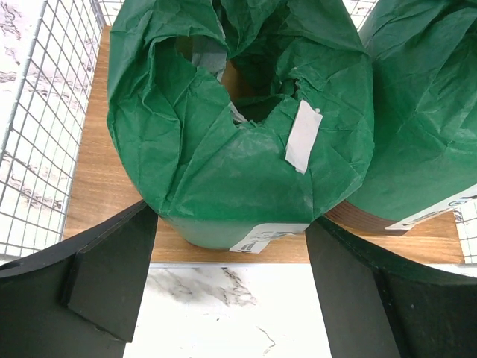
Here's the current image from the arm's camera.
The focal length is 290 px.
Question: Could you work out how far sideways the hand has to go to line up with the wooden board at (103, 190), in centimetres? Reply in plain English.
Answer: Should be 8.8 cm to the left.

Question: How far forward is the wooden board at (103, 190), measured from the fingertips along where the gripper points, in centimetres? Reply in plain English.
Answer: Approximately 4.2 cm.

